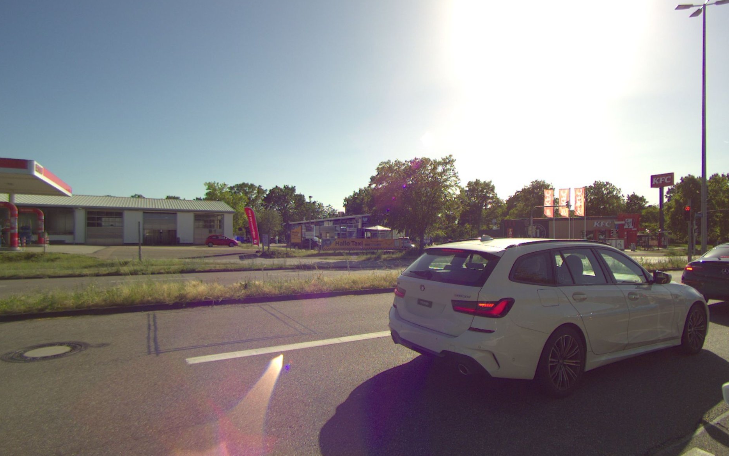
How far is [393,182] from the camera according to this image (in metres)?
30.5

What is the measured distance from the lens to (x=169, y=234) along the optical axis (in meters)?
52.3

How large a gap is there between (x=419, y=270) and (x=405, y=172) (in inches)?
1140

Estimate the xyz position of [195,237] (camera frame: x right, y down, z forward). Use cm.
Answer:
(-2329, 122, 5325)

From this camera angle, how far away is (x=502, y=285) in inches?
136

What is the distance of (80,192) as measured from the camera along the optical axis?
180 ft

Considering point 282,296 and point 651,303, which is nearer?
point 651,303

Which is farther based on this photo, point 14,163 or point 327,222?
point 327,222

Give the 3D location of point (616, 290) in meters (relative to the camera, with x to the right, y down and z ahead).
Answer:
(2.71, 0.65, 4.10)

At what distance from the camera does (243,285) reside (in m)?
8.86

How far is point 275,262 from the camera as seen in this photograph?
2191 cm

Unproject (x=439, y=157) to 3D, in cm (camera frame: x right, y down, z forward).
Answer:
(676, -607, 3441)

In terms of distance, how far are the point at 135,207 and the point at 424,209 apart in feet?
127

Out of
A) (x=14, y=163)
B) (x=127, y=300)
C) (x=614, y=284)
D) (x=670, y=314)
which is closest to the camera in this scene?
(x=614, y=284)

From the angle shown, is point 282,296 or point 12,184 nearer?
point 282,296

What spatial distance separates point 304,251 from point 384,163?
396 inches

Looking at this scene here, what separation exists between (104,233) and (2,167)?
24.4 metres

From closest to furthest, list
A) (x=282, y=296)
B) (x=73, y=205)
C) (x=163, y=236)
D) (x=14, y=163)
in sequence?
(x=282, y=296)
(x=14, y=163)
(x=73, y=205)
(x=163, y=236)

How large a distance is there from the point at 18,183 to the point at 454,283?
42658 mm

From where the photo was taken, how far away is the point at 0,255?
75.2 ft

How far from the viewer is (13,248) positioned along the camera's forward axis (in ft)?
79.1

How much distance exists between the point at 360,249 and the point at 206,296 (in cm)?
2715

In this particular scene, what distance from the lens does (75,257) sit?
22.1 m
